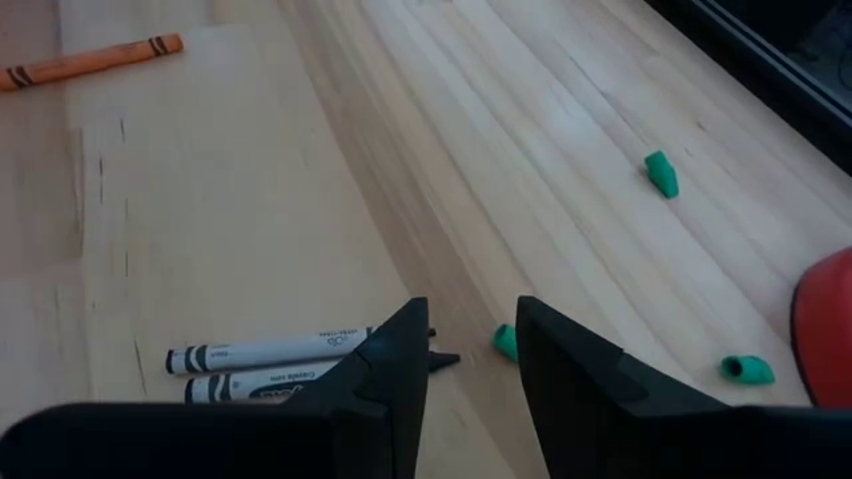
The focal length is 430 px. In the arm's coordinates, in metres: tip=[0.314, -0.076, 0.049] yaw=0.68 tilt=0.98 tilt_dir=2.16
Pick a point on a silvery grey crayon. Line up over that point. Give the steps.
Silvery grey crayon: pixel (273, 383)
Where the gripper would land: (439, 383)
Offset right in the image: about -0.056 m
Offset up in the image: about -0.005 m
Image right, in the arm's axes = (cos(yaw), sin(yaw)) = (cos(0.68), sin(0.68)) = (0.778, 0.629)
Image up, in the arm's axes = (-sin(yaw), cos(yaw)) = (-0.629, 0.778)
Move = offset right * image right + offset up * image up = -0.056 * (0.778, 0.629) + (-0.005) * (-0.629, 0.778) = (-0.040, -0.039) m
Target = tip + move = (0.314, -0.076) + (-0.040, -0.039) = (0.274, -0.115) m
Distance to move = sqrt((-0.040)^2 + (-0.039)^2) = 0.056 m
Already lined up (within 0.02 m)? 0.056 >= 0.02, so no
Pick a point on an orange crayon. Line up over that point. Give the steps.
Orange crayon: pixel (51, 71)
Where the gripper would land: (439, 383)
Offset right in the image: about -0.189 m
Offset up in the image: about 0.136 m
Image right, in the arm's axes = (cos(yaw), sin(yaw)) = (cos(0.68), sin(0.68)) = (0.778, 0.629)
Image up, in the arm's axes = (-sin(yaw), cos(yaw)) = (-0.629, 0.778)
Move = offset right * image right + offset up * image up = -0.189 * (0.778, 0.629) + 0.136 * (-0.629, 0.778) = (-0.233, -0.013) m
Target = tip + move = (0.314, -0.076) + (-0.233, -0.013) = (0.081, -0.089) m
Distance to move = sqrt((-0.233)^2 + (-0.013)^2) = 0.233 m
Already lined up (within 0.02 m)? 0.233 >= 0.02, so no
